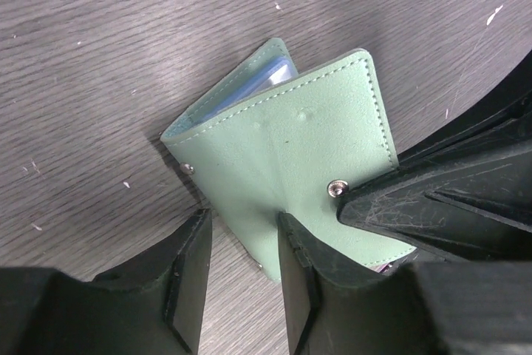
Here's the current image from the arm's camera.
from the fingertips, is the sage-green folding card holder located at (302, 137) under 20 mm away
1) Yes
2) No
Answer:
2
